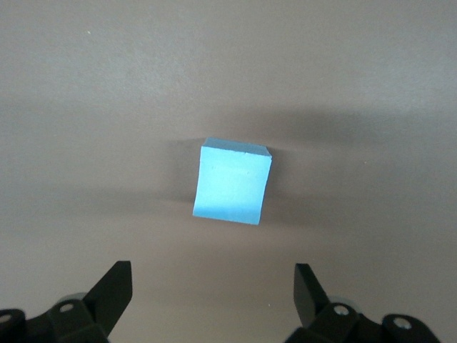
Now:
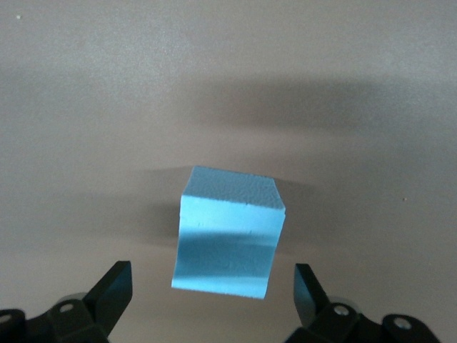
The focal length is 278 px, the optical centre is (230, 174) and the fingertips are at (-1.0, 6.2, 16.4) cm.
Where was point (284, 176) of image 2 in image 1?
[273, 145]
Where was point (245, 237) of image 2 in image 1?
[244, 176]
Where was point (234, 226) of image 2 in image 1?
[236, 168]
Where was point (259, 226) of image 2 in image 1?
[254, 168]
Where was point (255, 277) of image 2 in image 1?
[251, 207]
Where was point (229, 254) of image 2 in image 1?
[233, 189]
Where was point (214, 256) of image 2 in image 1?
[223, 190]
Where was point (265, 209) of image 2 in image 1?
[258, 156]
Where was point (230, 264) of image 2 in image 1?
[234, 196]
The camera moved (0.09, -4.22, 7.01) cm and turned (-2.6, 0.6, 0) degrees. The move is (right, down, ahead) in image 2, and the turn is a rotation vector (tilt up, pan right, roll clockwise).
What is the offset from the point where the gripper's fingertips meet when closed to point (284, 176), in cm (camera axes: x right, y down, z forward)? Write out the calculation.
In image 1: (273, 145)
Lens distortion: small
Without the rotation = (273, 145) rotated by (2.6, -0.6, 0) degrees = (270, 132)
Disparity in y = 132 - 176 = -44 px
Pixels from centre = 132 - 174 = -42 px
Depth = (focal length × move down - pixels from centre × move ahead) / disparity = (278 × (-4.22) - (-42) × 7.01) / (-44) = (-1173.16 - (-294.42)) / (-44) = -878.74 / (-44) = 20.0 cm
Right of the camera = (x - centre x) × depth / focal length = (284 - 230) × 20.0 / 278 = 3.9 cm
Down from the camera = (y - centre y) × depth / focal length = (176 - 174) × 20.0 / 278 = 0.1 cm
From the fingertips = (right, down, depth) - fingertips = (3.9, 0.1, 20.0) - (-1.0, 6.2, 16.4) = (4.9, -6.1, 3.6) cm
Between the fingers? no
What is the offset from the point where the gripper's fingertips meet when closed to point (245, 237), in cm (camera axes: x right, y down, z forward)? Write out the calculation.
In image 1: (244, 176)
Lens distortion: small
Without the rotation = (244, 176) rotated by (2.6, -0.6, 0) degrees = (241, 163)
Disparity in y = 163 - 237 = -74 px
Pixels from centre = 163 - 174 = -11 px
Depth = (focal length × move down - pixels from centre × move ahead) / disparity = (278 × (-4.22) - (-11) × 7.01) / (-74) = (-1173.16 - (-77.11)) / (-74) = -1096.05 / (-74) = 14.8 cm
Right of the camera = (x - centre x) × depth / focal length = (245 - 230) × 14.8 / 278 = 0.8 cm
Down from the camera = (y - centre y) × depth / focal length = (237 - 174) × 14.8 / 278 = 3.4 cm
From the fingertips = (right, down, depth) - fingertips = (0.8, 3.4, 14.8) - (-1.0, 6.2, 16.4) = (1.8, -2.8, -1.6) cm
Between the fingers? no
